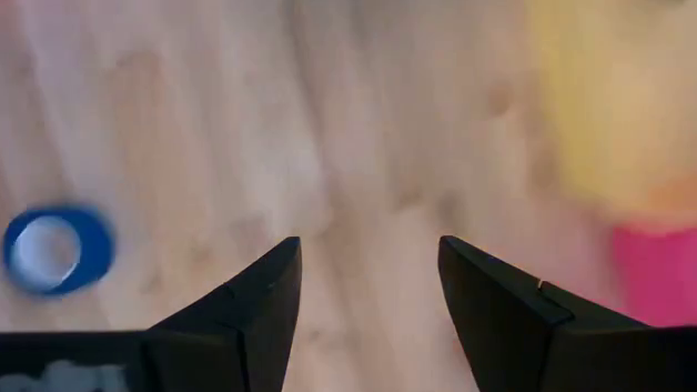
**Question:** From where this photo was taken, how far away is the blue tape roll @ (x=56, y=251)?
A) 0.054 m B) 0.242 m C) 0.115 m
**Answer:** B

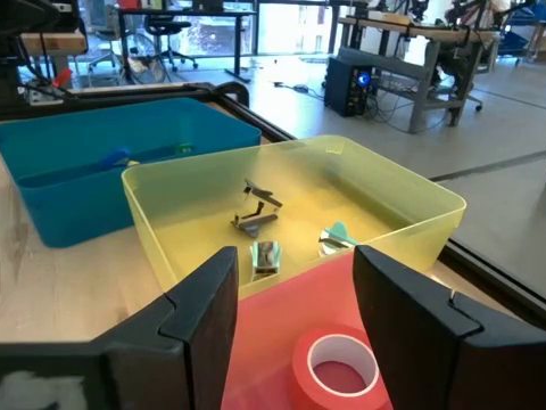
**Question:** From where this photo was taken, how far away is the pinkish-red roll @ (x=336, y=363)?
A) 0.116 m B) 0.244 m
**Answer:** B

